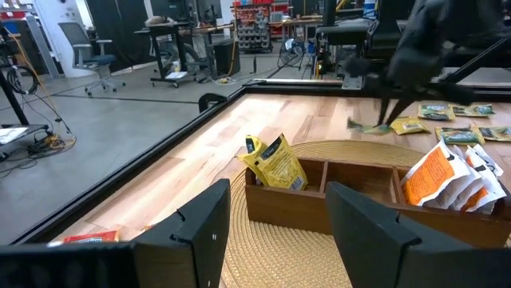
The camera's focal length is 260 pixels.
### For this image, determine the depth of the yellow sachet. Use cm. Leave out the unit.
28.8

### Is the yellow sachet on the gripper's line, within 4 centimeters?
no

